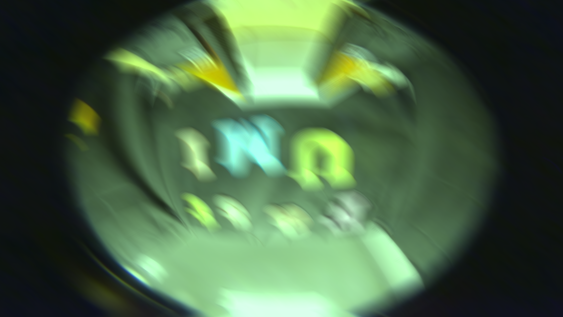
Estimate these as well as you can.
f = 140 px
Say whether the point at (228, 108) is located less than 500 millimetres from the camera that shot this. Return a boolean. false
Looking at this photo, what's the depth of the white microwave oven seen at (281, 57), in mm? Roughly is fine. 312 millimetres
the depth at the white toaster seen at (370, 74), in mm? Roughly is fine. 409 millimetres
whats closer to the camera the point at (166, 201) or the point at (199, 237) the point at (166, 201)
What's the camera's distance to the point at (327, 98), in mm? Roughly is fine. 721 millimetres
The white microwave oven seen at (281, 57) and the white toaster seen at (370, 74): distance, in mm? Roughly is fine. 396 millimetres
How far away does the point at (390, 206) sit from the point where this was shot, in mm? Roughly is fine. 862 millimetres
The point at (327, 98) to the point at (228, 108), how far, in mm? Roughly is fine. 587 millimetres
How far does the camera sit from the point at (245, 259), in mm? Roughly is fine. 1652 millimetres
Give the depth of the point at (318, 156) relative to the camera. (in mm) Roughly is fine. 833 millimetres
